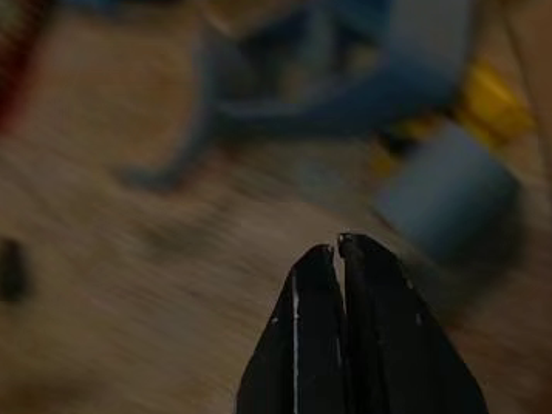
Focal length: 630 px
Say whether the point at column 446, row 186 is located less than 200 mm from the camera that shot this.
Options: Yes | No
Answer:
Yes
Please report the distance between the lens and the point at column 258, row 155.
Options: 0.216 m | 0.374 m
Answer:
0.216 m
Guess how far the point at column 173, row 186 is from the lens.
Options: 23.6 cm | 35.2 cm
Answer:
23.6 cm
